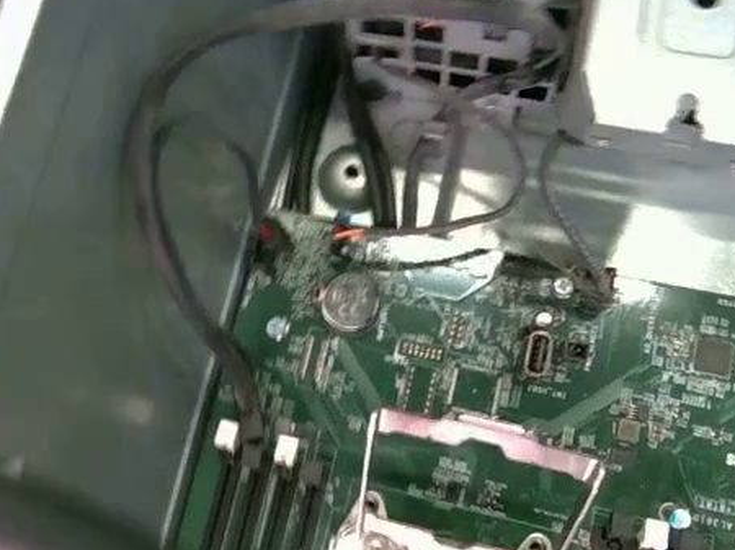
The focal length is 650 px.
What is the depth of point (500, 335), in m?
0.223
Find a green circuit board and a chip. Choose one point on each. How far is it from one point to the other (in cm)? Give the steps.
Green circuit board: at (717, 408), depth ≈ 21.0 cm
Chip: at (714, 353), depth ≈ 21.3 cm
Offset in the image plane ≈ 1.8 cm
Depth offset = 21.3 - 21.0 = 0.3 cm
Distance = √(offset in the image plane² + depth offset²) = √(1.8² + 0.3²) = 1.8 cm
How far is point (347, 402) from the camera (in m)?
0.225
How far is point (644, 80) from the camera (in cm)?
14.4
